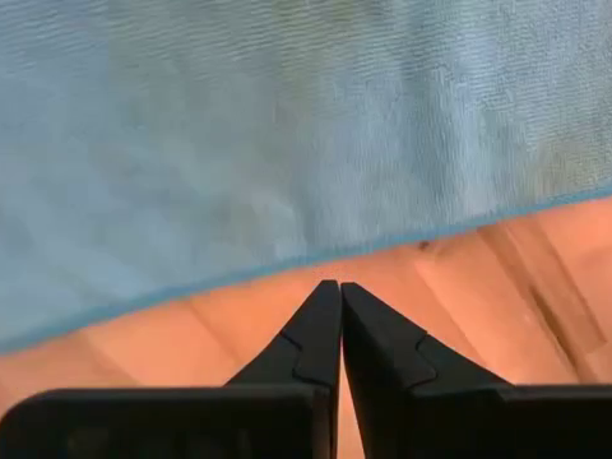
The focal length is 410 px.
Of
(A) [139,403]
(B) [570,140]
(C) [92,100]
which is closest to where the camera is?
(A) [139,403]

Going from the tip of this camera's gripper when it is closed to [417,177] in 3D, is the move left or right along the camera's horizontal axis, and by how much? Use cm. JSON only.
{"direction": "right", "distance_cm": 3.6}

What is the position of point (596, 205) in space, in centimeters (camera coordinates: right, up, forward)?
(13.5, 1.1, 18.9)

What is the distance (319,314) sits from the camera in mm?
84

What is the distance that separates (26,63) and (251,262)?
11.1 cm

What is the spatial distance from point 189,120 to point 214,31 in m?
0.034

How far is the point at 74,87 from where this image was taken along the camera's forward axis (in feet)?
0.501

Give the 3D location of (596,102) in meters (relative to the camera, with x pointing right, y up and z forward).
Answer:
(0.125, 0.055, 0.176)

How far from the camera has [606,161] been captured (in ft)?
0.601

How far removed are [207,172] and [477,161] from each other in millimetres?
114

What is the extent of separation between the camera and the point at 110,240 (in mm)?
170

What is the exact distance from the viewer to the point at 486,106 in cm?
17.1

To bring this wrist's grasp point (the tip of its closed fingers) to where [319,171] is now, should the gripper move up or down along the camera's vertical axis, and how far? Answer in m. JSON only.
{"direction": "up", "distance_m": 0.042}

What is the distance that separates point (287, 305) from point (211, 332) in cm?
3.6

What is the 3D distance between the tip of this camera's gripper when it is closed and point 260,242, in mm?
76

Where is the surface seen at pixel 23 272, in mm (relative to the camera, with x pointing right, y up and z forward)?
(-116, -18, 170)

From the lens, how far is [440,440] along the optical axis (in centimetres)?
5.1

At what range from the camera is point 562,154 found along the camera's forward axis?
0.180 metres

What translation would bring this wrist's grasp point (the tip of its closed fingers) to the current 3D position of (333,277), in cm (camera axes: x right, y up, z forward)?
(0.1, -0.3, 7.7)

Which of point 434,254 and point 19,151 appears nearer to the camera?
point 19,151

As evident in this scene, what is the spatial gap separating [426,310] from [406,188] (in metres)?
0.061

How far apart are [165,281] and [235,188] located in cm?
5.1

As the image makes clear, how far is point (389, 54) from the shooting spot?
16.1 cm

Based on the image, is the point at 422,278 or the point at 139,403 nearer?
the point at 139,403

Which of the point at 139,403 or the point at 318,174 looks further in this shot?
the point at 318,174

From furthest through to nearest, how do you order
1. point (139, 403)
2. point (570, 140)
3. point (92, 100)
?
point (570, 140) → point (92, 100) → point (139, 403)

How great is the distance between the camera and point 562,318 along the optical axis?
205 mm
